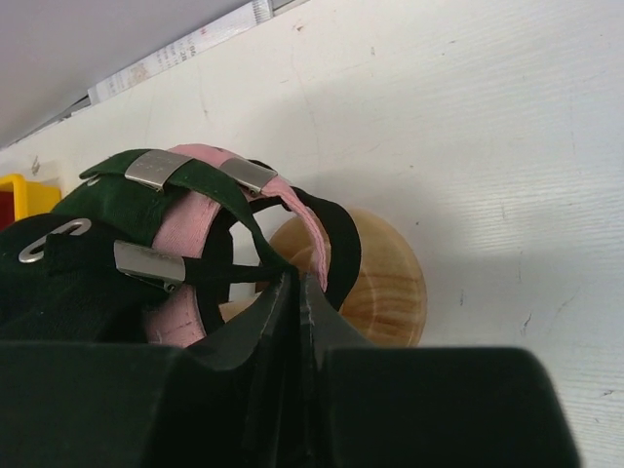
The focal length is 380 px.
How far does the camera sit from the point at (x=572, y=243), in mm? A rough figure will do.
249

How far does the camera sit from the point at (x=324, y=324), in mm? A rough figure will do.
93

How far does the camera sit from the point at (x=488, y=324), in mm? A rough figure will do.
276

